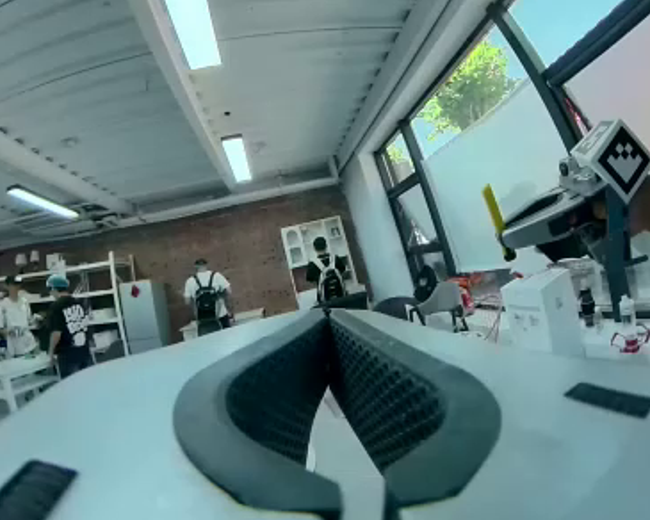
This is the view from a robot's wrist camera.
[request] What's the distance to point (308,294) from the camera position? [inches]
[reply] I'd estimate 205.4 in.
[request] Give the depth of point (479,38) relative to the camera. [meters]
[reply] 1.636 m from the camera.
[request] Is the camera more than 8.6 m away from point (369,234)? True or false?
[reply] false
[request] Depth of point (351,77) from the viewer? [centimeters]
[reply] 256.6 cm from the camera.
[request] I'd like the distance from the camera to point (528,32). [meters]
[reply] Maybe 1.277 m.
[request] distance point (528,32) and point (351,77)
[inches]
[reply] Around 74.9 in.
